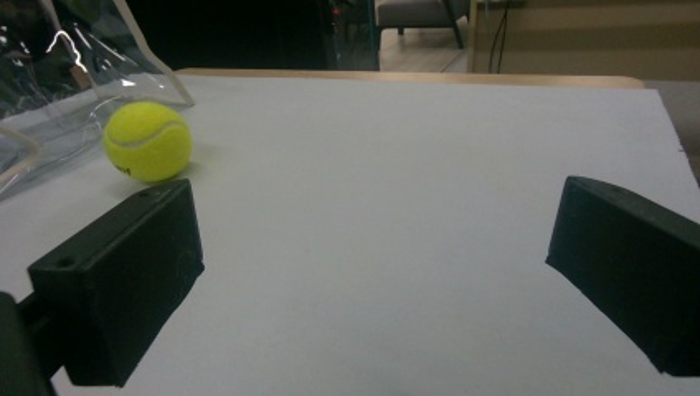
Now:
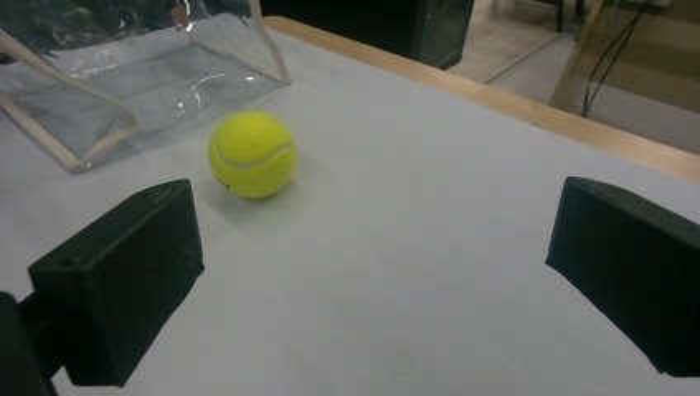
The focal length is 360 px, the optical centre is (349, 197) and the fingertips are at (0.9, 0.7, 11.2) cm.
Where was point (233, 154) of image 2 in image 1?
[123, 135]
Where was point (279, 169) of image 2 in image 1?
[172, 143]
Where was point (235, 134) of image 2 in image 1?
[121, 118]
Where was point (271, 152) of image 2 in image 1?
[160, 128]
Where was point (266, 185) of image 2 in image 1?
[163, 163]
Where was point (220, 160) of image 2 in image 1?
[114, 146]
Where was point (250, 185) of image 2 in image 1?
[146, 164]
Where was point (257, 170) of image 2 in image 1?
[149, 146]
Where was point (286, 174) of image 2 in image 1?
[181, 149]
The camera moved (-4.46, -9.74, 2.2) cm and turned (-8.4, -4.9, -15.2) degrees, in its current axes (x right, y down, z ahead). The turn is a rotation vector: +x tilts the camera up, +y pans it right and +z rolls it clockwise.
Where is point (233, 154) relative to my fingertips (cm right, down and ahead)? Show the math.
In image 1: (123, 135)
Lens distortion: small
With the camera's turn undone = (123, 135) rotated by (8.4, 4.9, 15.2) degrees = (185, 30)
Parallax in y = 30 - 154 = -124 px
Pixels from centre = 30 - 197 = -167 px
Depth = (focal length * move down - pixels from centre * move ahead) / parallax = (360 * (-9.74) - (-167) * 2.2) / (-124) = (-3506.4 - (-367.4)) / (-124) = -3139 / (-124) = 25.3 cm
Right of the camera = (x - centre x) * depth / focal length = (233 - 349) * 25.3 / 360 = -8.2 cm
Down from the camera = (y - centre y) * depth / focal length = (154 - 197) * 25.3 / 360 = -3.0 cm
Offset = (right, down, depth) - fingertips = (-8.2, -3.0, 25.3) - (0.9, 0.7, 11.2) = (-9.1, -3.7, 14.1) cm
Would the fingertips close on that exact spot? no
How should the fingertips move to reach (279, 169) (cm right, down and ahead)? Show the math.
In image 1: (172, 143)
Lens distortion: small
With the camera's turn undone = (172, 143) rotated by (8.4, 4.9, 15.2) degrees = (229, 49)
Parallax in y = 49 - 169 = -120 px
Pixels from centre = 49 - 197 = -148 px
Depth = (focal length * move down - pixels from centre * move ahead) / parallax = (360 * (-9.74) - (-148) * 2.2) / (-120) = (-3506.4 - (-325.6)) / (-120) = -3180.8 / (-120) = 26.5 cm
Right of the camera = (x - centre x) * depth / focal length = (279 - 349) * 26.5 / 360 = -5.2 cm
Down from the camera = (y - centre y) * depth / focal length = (169 - 197) * 26.5 / 360 = -2.1 cm
Offset = (right, down, depth) - fingertips = (-5.2, -2.1, 26.5) - (0.9, 0.7, 11.2) = (-6.1, -2.8, 15.3) cm
Would the fingertips close on that exact spot? no
